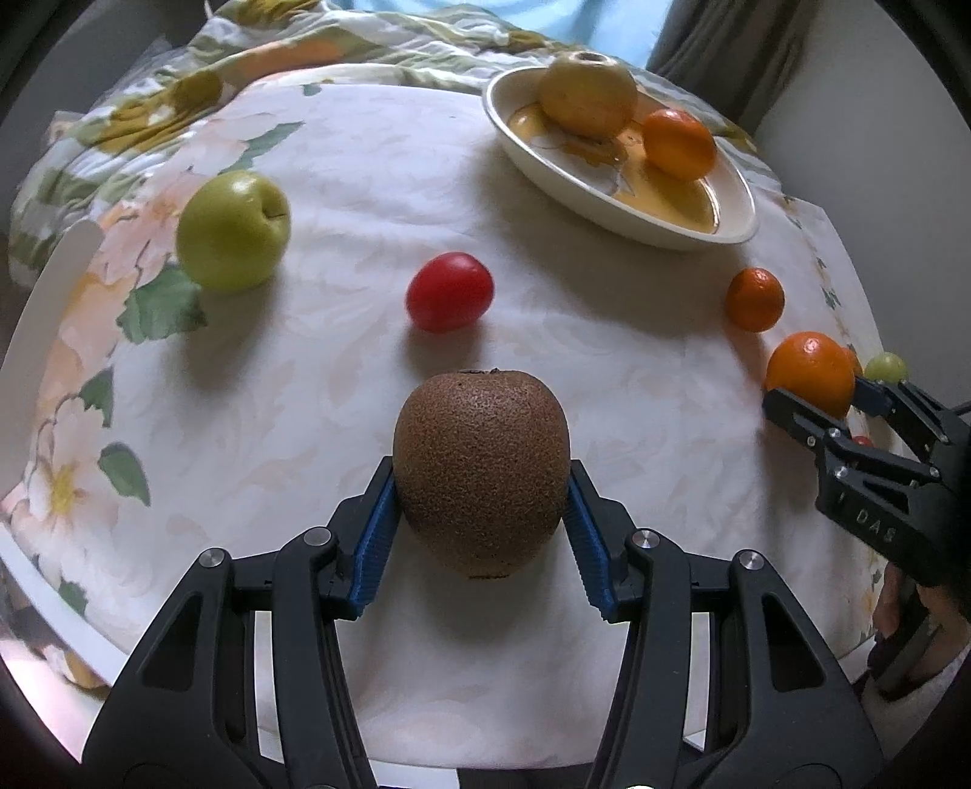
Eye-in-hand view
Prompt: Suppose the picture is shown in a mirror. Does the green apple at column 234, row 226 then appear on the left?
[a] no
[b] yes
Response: a

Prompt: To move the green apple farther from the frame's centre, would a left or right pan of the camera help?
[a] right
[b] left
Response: a

